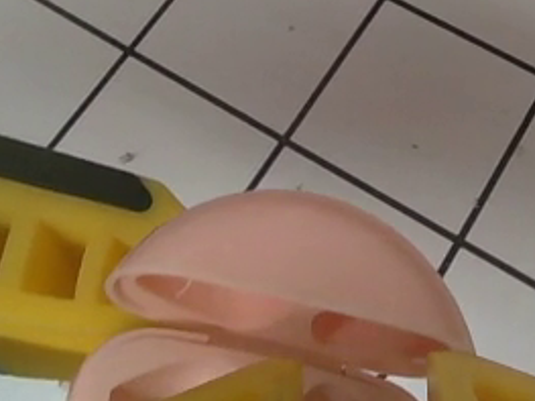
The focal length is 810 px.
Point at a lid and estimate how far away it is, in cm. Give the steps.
Location: (298, 273)
Opposite edges: (150, 237), (461, 316)
Span in pixels = √((461 - 150)² + (316 - 237)²) = 321 px
True span ≈ 3.6 cm
Depth = focal length · true span / span in pixels = 810 · 3.6 / 321 = 9.1 cm
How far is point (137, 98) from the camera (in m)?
0.418
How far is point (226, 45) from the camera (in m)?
0.430
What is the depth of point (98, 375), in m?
0.088
